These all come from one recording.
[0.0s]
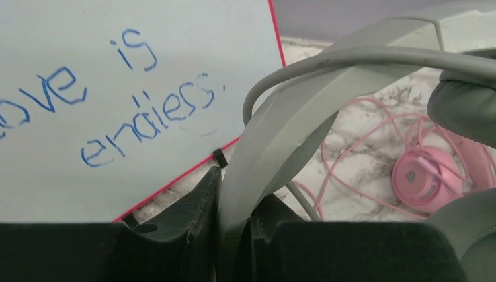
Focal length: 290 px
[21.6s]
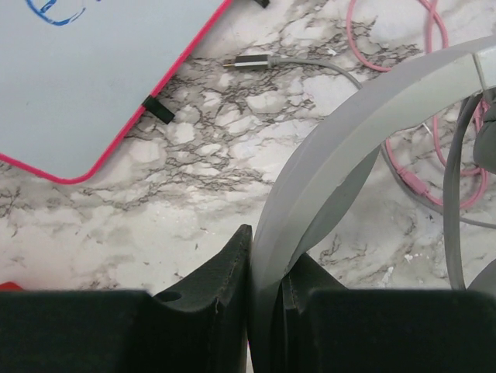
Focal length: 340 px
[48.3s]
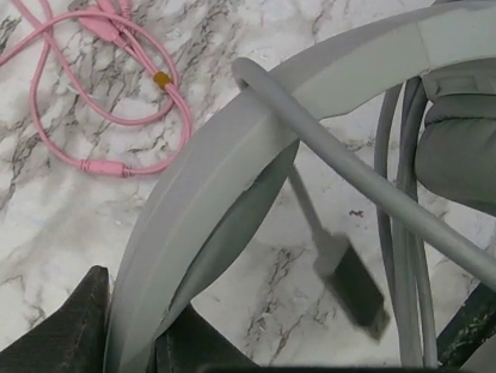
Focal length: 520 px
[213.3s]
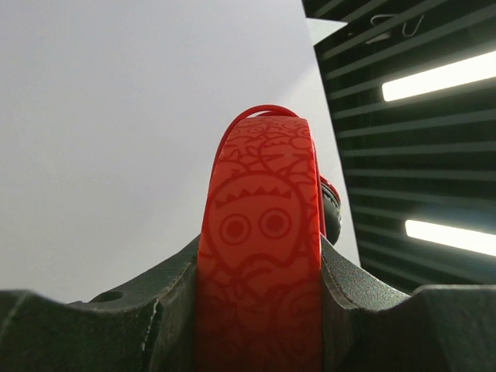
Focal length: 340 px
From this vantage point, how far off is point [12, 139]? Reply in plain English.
Approximately 636 mm.
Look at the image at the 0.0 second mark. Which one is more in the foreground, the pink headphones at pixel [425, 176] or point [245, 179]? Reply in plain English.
Point [245, 179] is nearer the lens.
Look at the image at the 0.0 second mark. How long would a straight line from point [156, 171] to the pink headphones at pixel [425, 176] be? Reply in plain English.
Roughly 396 mm in a straight line.
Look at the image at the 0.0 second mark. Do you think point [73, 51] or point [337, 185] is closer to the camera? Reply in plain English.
Point [73, 51] is nearer.
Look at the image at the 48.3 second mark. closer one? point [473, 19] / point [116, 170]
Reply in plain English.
The closer one is point [473, 19].
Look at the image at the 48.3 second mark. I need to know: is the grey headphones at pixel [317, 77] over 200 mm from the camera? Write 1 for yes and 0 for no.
0
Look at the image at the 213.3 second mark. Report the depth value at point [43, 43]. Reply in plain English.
About 646 mm.
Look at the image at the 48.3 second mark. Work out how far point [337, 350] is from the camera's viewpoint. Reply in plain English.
That's 362 mm.
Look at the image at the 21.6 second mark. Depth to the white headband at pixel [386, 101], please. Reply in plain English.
Approximately 77 mm.
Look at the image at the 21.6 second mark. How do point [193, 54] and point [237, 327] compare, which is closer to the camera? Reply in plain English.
Point [237, 327], by the look of it.
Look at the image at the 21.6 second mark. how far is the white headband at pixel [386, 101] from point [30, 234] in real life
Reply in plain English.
They're about 403 mm apart.
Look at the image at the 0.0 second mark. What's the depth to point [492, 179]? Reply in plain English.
Somewhere near 545 mm.
